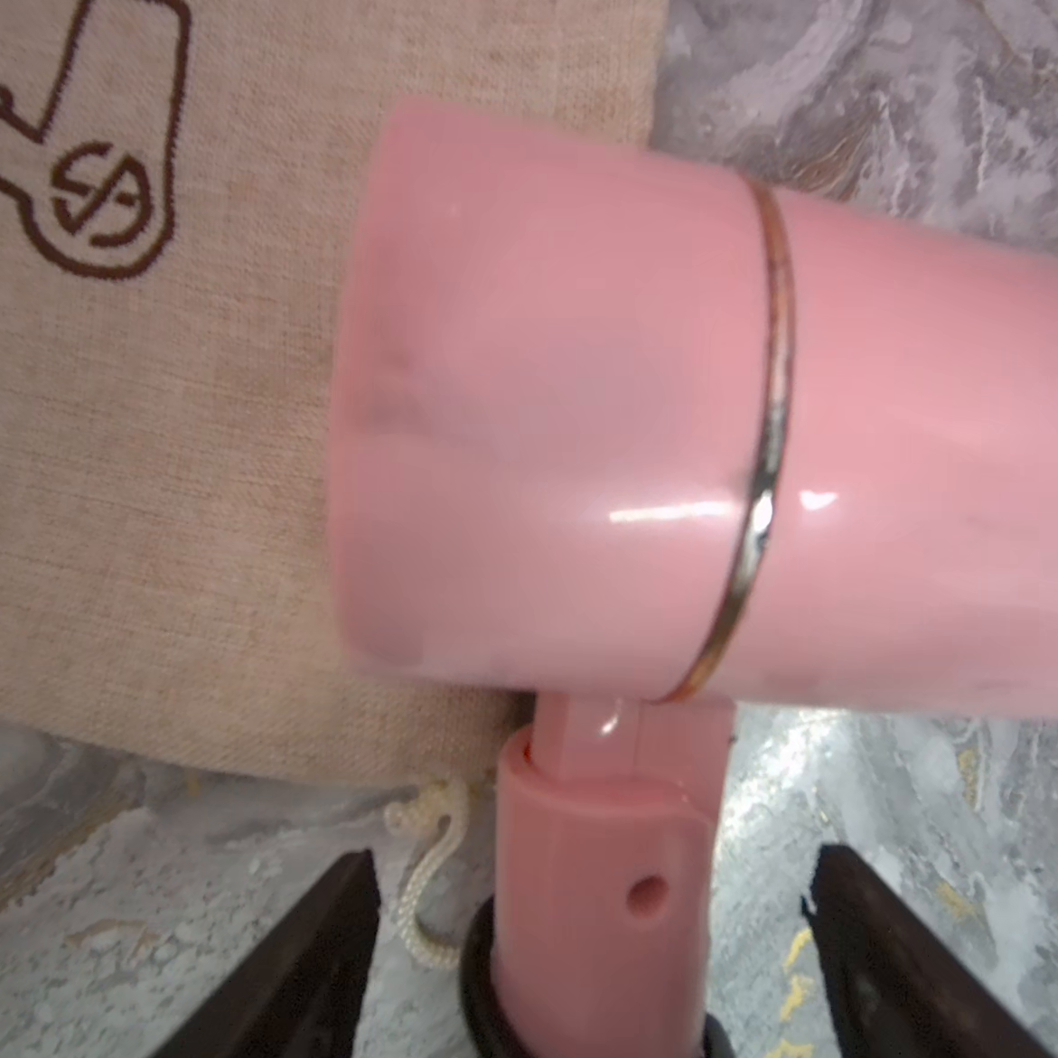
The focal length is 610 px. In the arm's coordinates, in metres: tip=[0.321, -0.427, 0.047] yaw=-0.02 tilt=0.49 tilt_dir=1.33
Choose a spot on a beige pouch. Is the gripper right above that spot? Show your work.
Beige pouch: pixel (48, 193)
Spot straight below the gripper: (599, 877)
Gap right in the image ≈ -0.100 m
Gap up in the image ≈ 0.110 m
Image right, in the arm's axes = (cos(yaw), sin(yaw)) = (cos(-0.02), sin(-0.02)) = (1.000, -0.020)
Image up, in the arm's axes = (-sin(yaw), cos(yaw)) = (0.020, 1.000)
Move = gap right · image right + gap up · image up = -0.100 · (1.000, -0.020) + 0.110 · (0.020, 1.000) = (-0.098, 0.112) m
Goal = tip + move = (0.321, -0.427) + (-0.098, 0.112) = (0.223, -0.315) m
Distance to move = √((-0.098)² + 0.112²) = 0.149 m
Lined up (within 0.02 m)? 0.149 ≥ 0.02, so no
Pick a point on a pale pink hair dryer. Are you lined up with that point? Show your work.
Pale pink hair dryer: pixel (741, 442)
Spot straight below the gripper: (599, 877)
Gap right in the image ≈ 0.010 m
Gap up in the image ≈ 0.059 m
Image right, in the arm's axes = (cos(yaw), sin(yaw)) = (cos(-0.02), sin(-0.02)) = (1.000, -0.020)
Image up, in the arm's axes = (-sin(yaw), cos(yaw)) = (0.020, 1.000)
Move = gap right · image right + gap up · image up = 0.010 · (1.000, -0.020) + 0.059 · (0.020, 1.000) = (0.011, 0.059) m
Goal = tip + move = (0.321, -0.427) + (0.011, 0.059) = (0.332, -0.368) m
Distance to move = √(0.011² + 0.059²) = 0.060 m
Lined up (within 0.02 m)? 0.060 ≥ 0.02, so no
